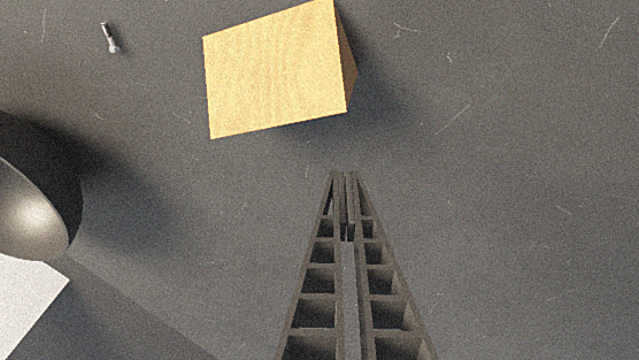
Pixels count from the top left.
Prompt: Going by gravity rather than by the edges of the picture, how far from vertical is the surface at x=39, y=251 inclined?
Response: 8 deg

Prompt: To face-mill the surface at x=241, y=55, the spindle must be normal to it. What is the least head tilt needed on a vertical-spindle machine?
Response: 43 deg

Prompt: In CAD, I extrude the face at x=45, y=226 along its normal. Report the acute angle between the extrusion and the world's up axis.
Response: 58 deg

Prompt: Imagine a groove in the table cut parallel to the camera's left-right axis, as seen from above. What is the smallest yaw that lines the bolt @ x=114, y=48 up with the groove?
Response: 86 deg

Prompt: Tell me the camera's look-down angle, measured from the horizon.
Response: 45 deg

